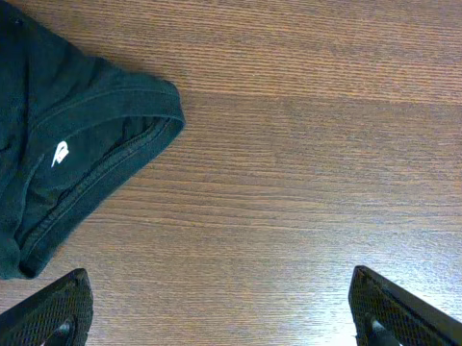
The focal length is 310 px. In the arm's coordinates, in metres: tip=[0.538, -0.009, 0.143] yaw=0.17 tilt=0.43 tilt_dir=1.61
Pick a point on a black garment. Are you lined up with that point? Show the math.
Black garment: pixel (45, 124)
Where the gripper would land: (211, 210)
Gap right in the picture ≈ -0.109 m
Gap up in the picture ≈ 0.061 m
Picture right, in the arm's axes = (cos(yaw), sin(yaw)) = (cos(0.17), sin(0.17)) = (0.986, 0.169)
Picture up, in the arm's axes = (-sin(yaw), cos(yaw)) = (-0.169, 0.986)
Move = gap right · picture right + gap up · picture up = -0.109 · (0.986, 0.169) + 0.061 · (-0.169, 0.986) = (-0.118, 0.042) m
New position = tip + move = (0.538, -0.009) + (-0.118, 0.042) = (0.420, 0.033) m
Length of the move = √((-0.118)² + 0.042²) = 0.125 m
Lined up (within 0.02 m)? 0.125 ≥ 0.02, so no
